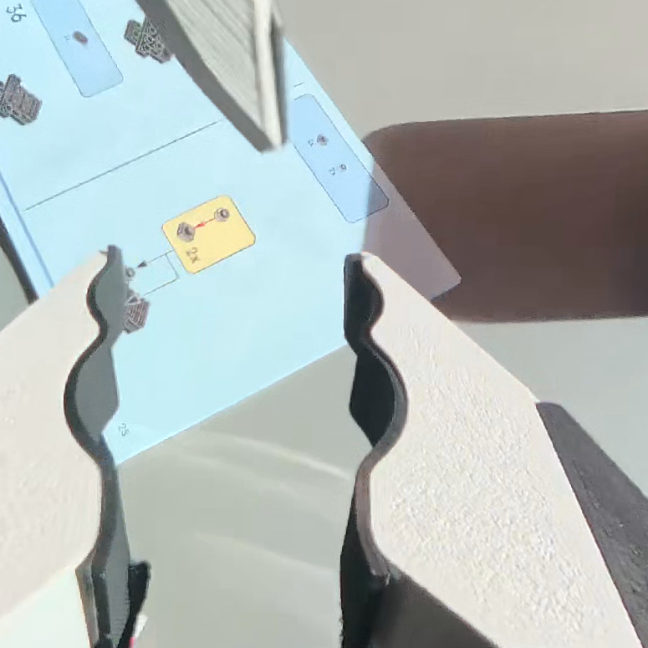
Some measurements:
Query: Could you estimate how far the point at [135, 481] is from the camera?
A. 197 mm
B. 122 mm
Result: A. 197 mm
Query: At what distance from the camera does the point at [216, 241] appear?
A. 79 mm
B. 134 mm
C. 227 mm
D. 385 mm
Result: C. 227 mm
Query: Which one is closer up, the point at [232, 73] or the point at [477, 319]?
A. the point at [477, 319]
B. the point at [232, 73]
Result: B. the point at [232, 73]
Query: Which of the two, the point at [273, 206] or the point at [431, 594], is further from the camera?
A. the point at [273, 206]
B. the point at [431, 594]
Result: A. the point at [273, 206]
